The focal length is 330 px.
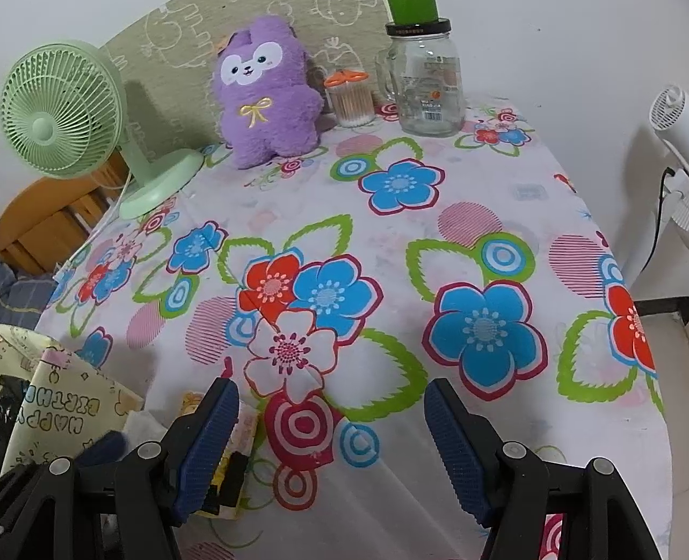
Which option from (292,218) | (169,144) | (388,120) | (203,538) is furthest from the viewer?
(169,144)

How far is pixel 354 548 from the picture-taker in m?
0.129

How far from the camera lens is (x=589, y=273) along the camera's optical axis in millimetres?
199

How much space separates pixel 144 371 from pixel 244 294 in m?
0.112

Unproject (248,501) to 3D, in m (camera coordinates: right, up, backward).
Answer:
(-0.055, -0.129, -0.156)

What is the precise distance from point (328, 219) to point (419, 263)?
3.98 inches

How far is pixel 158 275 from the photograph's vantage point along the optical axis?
317 millimetres

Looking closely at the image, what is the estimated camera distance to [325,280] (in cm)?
25.3

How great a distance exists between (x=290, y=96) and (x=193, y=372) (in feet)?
1.086

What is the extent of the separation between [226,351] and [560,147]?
1.992 ft

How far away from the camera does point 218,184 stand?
413 millimetres

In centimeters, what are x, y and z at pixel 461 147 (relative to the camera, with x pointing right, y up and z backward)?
(13.1, 14.9, -33.5)

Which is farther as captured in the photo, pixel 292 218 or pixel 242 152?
pixel 242 152

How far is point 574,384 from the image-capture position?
155mm

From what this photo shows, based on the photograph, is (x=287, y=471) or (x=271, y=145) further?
(x=271, y=145)

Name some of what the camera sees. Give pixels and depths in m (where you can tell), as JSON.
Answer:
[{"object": "bag", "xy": [59, 404], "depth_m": 0.142}, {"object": "tissue pack", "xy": [231, 447]}, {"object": "flowered tablecloth", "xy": [441, 232], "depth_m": 0.257}]

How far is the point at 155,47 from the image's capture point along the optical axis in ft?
1.256

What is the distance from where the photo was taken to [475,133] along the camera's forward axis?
35.1 cm
